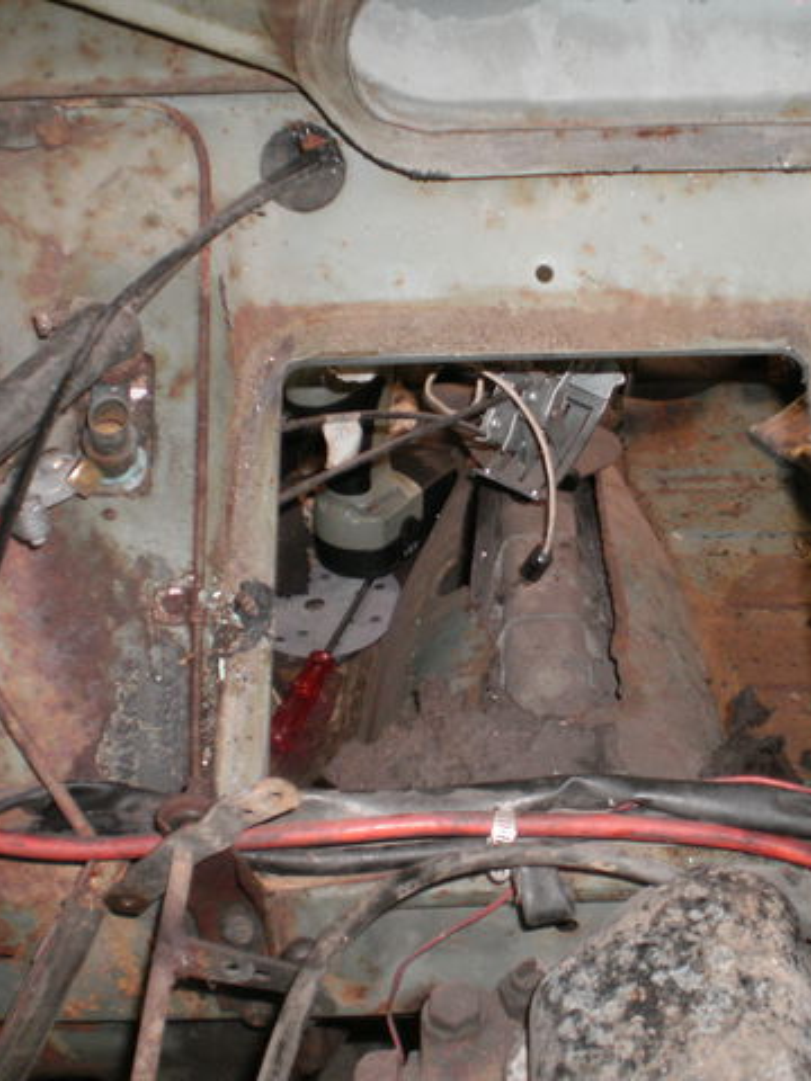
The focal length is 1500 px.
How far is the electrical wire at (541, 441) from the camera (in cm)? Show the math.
Edges: (495, 372), (538, 581)
Physical span ~ 11.3 cm
Apparent span = sqrt((538 - 495)**2 + (581 - 372)**2) = 213 px
Depth = focal length * physical span / apparent span = 1500 * 11.3 / 213 = 79.6 cm
